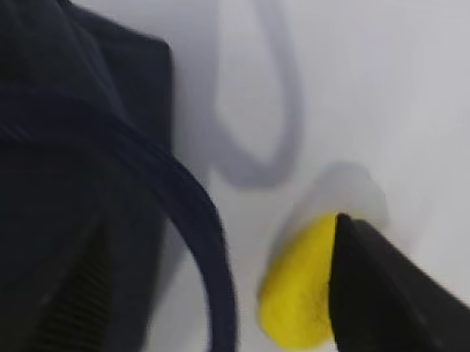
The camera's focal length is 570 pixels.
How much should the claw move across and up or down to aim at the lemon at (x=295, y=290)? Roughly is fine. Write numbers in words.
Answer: Four centimetres to the right, eleven centimetres down
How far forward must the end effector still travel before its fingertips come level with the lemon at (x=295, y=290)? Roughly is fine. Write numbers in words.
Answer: Twelve centimetres
